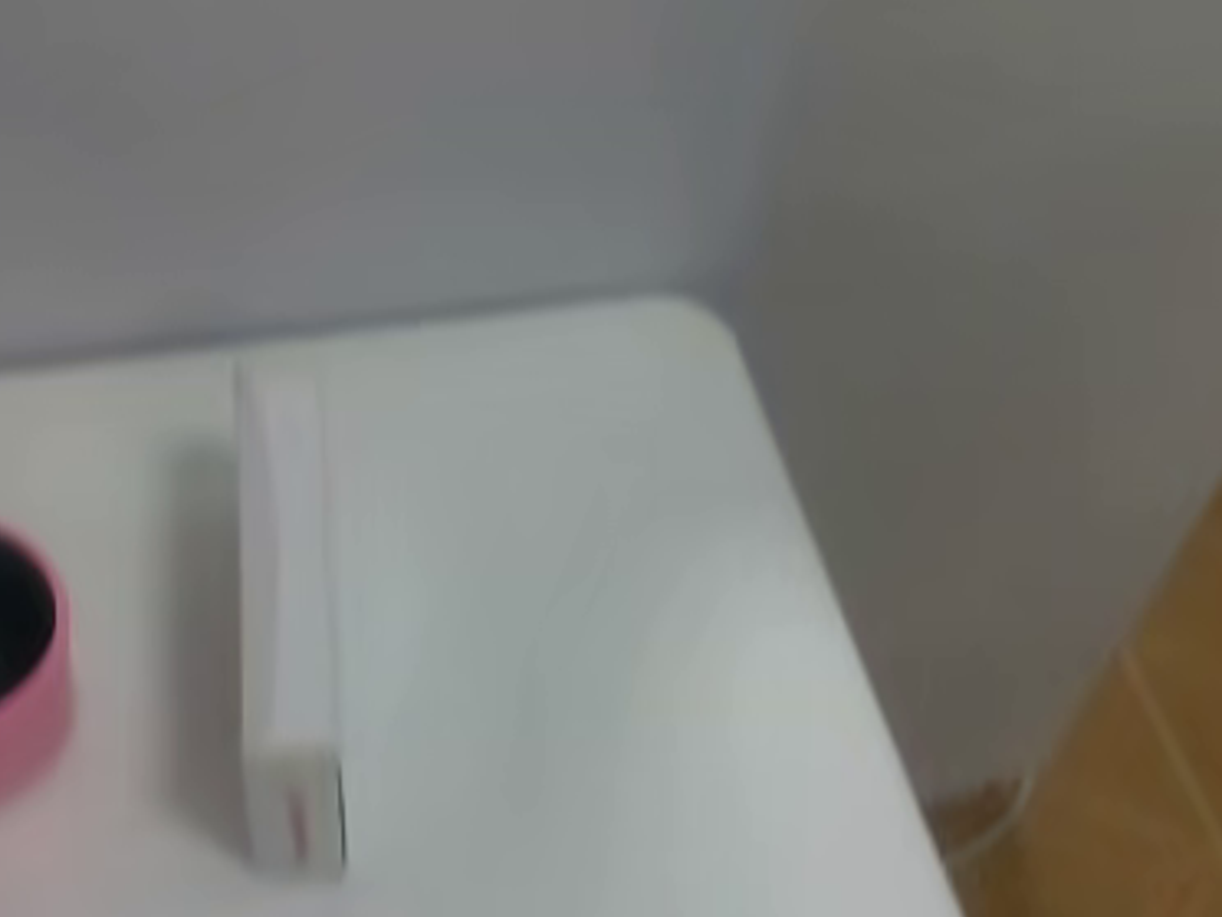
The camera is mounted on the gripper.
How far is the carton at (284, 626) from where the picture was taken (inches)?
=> 23.0
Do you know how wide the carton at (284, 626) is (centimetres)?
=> 2.8
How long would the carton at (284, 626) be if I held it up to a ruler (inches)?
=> 6.5
